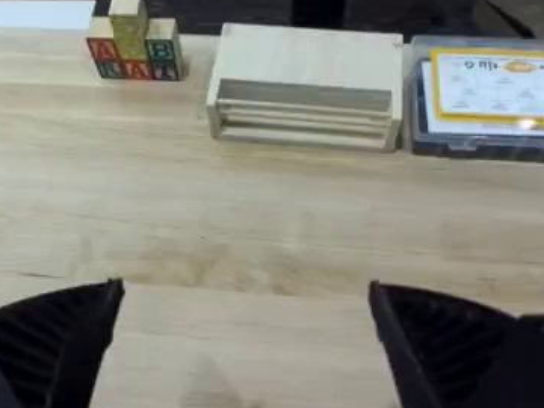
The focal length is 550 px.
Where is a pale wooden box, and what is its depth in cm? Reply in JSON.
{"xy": [310, 83], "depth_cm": 53.5}
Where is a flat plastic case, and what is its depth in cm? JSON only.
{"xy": [522, 91], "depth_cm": 53.6}
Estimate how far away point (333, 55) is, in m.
0.551
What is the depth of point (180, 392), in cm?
45.5
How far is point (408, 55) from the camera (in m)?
0.585
